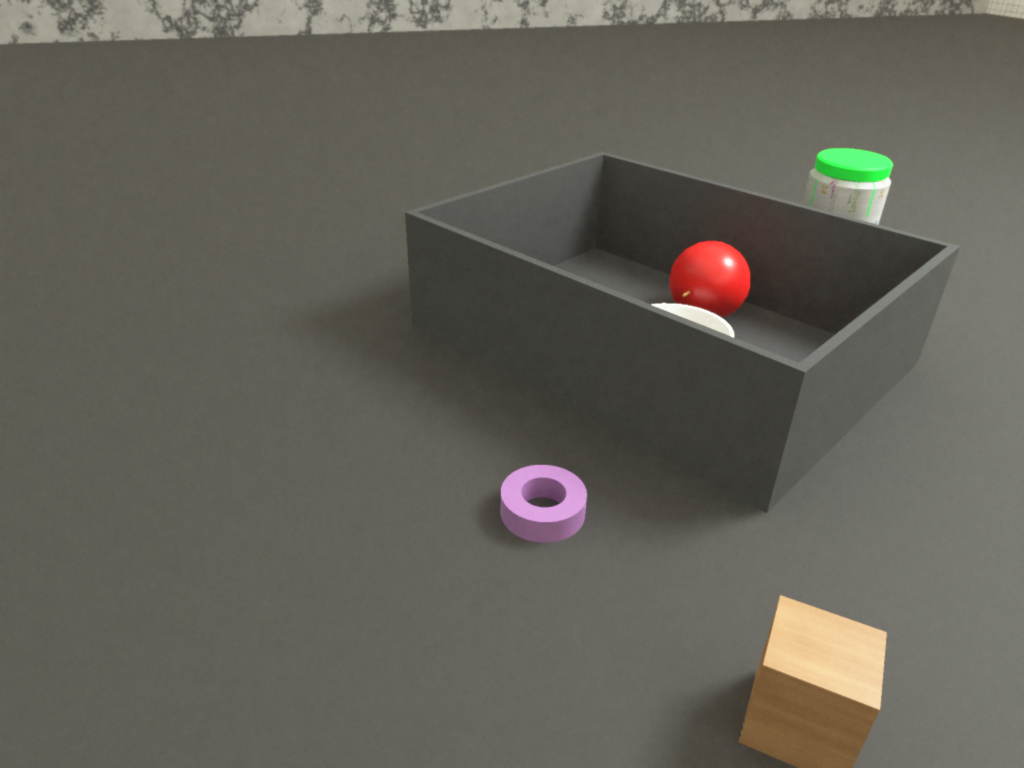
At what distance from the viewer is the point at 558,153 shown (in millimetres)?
1305

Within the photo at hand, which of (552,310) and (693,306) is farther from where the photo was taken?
(693,306)

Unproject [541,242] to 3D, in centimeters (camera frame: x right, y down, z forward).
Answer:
(3.4, -16.3, 85.7)

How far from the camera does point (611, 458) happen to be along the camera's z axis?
587mm

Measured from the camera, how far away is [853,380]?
0.568 metres

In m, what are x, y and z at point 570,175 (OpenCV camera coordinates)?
(0.067, -0.238, 0.847)

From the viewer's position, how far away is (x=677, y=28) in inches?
105.42

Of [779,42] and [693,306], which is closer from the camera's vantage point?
[693,306]

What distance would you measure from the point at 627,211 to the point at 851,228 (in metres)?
0.262

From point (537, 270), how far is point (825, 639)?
0.351 meters

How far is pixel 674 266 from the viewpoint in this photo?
760 millimetres

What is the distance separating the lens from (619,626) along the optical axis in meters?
0.450

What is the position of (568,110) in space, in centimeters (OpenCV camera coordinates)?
(12.0, -58.1, 157.9)

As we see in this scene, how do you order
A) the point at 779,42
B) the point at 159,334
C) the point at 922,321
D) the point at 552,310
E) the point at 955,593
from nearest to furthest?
the point at 955,593 < the point at 552,310 < the point at 922,321 < the point at 159,334 < the point at 779,42

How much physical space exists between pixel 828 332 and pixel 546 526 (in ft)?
1.397

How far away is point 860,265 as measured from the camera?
71.4cm

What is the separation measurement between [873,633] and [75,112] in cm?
167.9

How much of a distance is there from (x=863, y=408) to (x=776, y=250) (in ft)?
0.700

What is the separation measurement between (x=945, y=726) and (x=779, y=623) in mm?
118

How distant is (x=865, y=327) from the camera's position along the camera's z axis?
1.750 ft

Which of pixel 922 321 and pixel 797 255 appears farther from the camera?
pixel 797 255

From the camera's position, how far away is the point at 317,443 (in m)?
0.597

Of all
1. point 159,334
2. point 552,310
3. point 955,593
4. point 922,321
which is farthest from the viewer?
point 159,334
